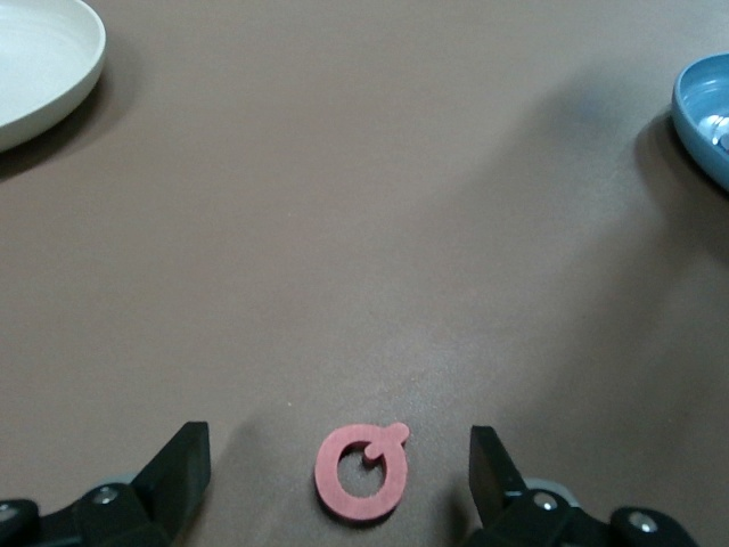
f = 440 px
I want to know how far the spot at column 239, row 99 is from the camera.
It's about 28.9 centimetres away.

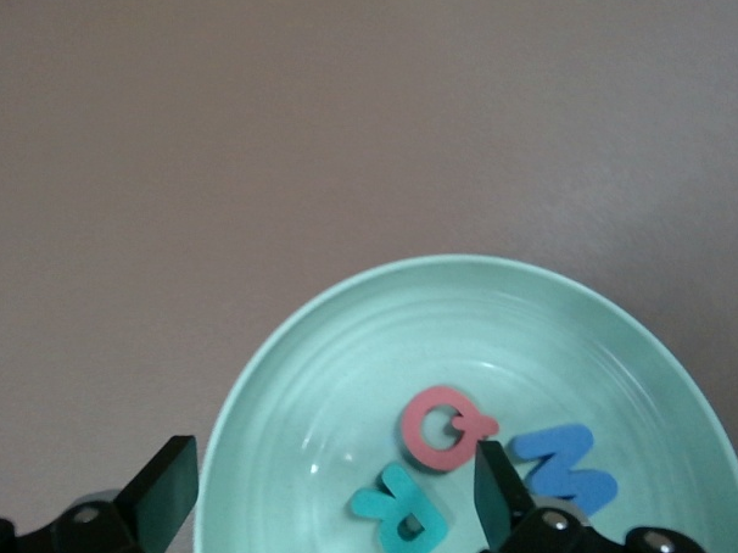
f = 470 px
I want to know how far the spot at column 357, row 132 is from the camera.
It's about 24.5 centimetres away.

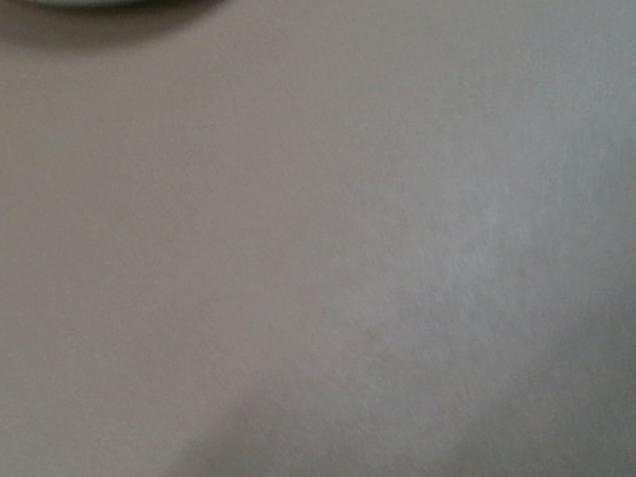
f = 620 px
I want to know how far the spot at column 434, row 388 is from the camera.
It's about 20.8 centimetres away.

